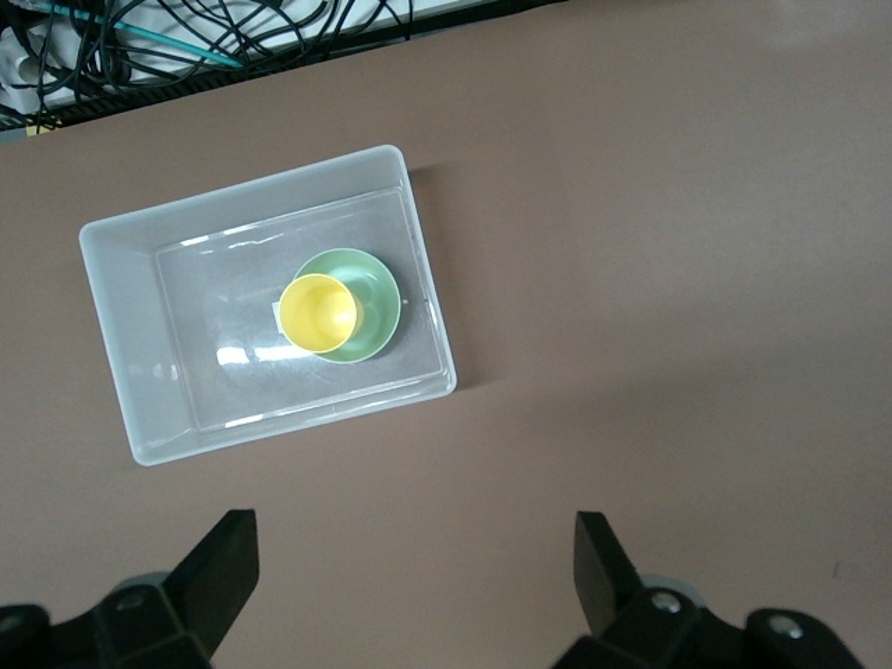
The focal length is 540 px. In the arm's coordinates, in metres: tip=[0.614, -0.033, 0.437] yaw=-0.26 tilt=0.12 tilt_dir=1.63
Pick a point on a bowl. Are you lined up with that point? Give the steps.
Bowl: pixel (370, 285)
Spot straight below the gripper: (457, 405)
Error right in the image ≈ -0.092 m
Error up in the image ≈ 0.134 m
Image right, in the arm's axes = (cos(yaw), sin(yaw)) = (cos(-0.26), sin(-0.26)) = (0.966, -0.257)
Image up, in the arm's axes = (-sin(yaw), cos(yaw)) = (0.257, 0.966)
Move = error right × image right + error up × image up = -0.092 × (0.966, -0.257) + 0.134 × (0.257, 0.966) = (-0.054, 0.153) m
Target = tip + move = (0.614, -0.033) + (-0.054, 0.153) = (0.560, 0.120) m
Length of the move = √((-0.054)² + 0.153²) = 0.162 m
Lined up (within 0.02 m)? 0.162 ≥ 0.02, so no
